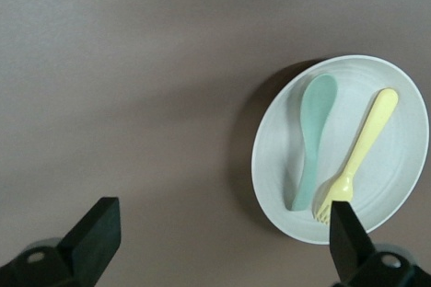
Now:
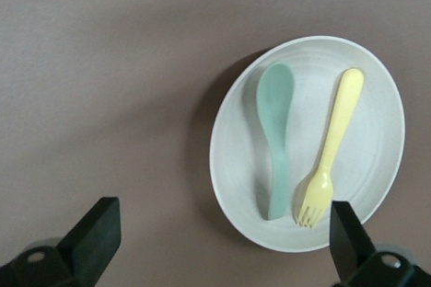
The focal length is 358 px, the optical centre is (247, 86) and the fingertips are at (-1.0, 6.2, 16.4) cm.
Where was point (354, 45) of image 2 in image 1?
[395, 68]
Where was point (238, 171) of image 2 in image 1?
[272, 164]
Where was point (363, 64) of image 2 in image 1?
[399, 86]
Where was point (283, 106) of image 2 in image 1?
[322, 112]
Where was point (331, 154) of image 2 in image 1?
[357, 163]
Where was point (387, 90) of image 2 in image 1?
[417, 113]
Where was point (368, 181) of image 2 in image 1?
[385, 192]
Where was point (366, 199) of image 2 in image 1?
[380, 207]
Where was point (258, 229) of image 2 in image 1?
[281, 217]
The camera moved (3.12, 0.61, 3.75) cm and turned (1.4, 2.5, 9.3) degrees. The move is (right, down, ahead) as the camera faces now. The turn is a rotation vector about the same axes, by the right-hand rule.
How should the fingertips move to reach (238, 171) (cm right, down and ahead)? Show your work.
Same point in image 1: (272, 164)
Lens distortion: small
Corrected for the turn = (272, 164) rotated by (-1.4, -2.5, -9.3) degrees = (270, 169)
Shift in x = 270 - 238 = 32 px
Pixels from centre = 270 - 247 = 23 px
Depth = (focal length * move right - pixels from centre * move ahead) / shift = (358 * 3.12 - 23 * 3.75) / 32 = (1116.96 - 86.25) / 32 = 1030.71 / 32 = 32.2 cm
Right of the camera = (x - centre x) * depth / focal length = (238 - 247) * 32.2 / 358 = -0.8 cm
Down from the camera = (y - centre y) * depth / focal length = (171 - 86) * 32.2 / 358 = 7.6 cm
From the fingertips = (right, down, depth) - fingertips = (-0.8, 7.6, 32.2) - (-1.0, 6.2, 16.4) = (0.2, 1.4, 15.8) cm
Between the fingers? no
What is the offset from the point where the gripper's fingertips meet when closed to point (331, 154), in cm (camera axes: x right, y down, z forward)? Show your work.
Same point in image 1: (357, 163)
Lens distortion: small
Corrected for the turn = (357, 163) rotated by (-1.4, -2.5, -9.3) degrees = (352, 154)
Shift in x = 352 - 331 = 21 px
Pixels from centre = 352 - 247 = 105 px
Depth = (focal length * move right - pixels from centre * move ahead) / shift = (358 * 3.12 - 105 * 3.75) / 21 = (1116.96 - 393.75) / 21 = 723.21 / 21 = 34.4 cm
Right of the camera = (x - centre x) * depth / focal length = (331 - 247) * 34.4 / 358 = 8.1 cm
Down from the camera = (y - centre y) * depth / focal length = (154 - 86) * 34.4 / 358 = 6.5 cm
From the fingertips = (right, down, depth) - fingertips = (8.1, 6.5, 34.4) - (-1.0, 6.2, 16.4) = (9.1, 0.3, 18.0) cm
Between the fingers? no
